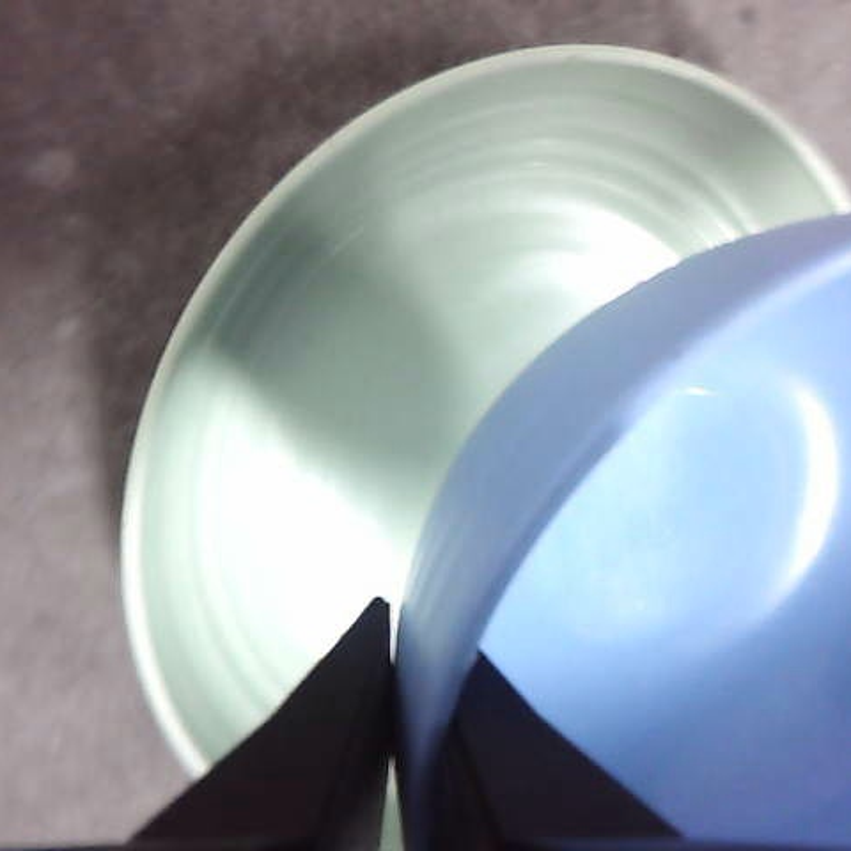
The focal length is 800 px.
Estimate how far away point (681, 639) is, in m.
0.17
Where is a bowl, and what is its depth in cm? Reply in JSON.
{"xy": [504, 195], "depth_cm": 18.5}
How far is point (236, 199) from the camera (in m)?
0.17
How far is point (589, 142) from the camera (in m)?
0.18
